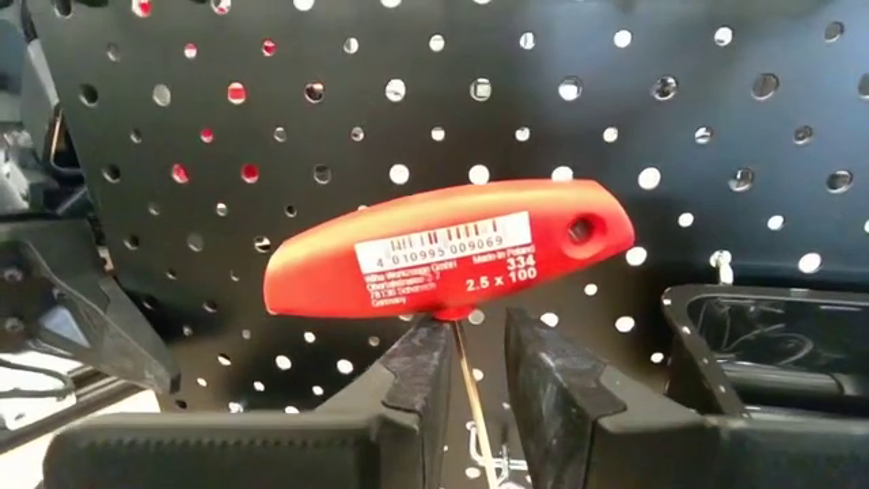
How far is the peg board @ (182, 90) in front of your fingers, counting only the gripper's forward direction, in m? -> around 0.076 meters
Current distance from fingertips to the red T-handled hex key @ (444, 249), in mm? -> around 29 millimeters
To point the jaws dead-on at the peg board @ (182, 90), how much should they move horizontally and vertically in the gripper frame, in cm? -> 10.5 centimeters to the left, 5.4 centimeters up
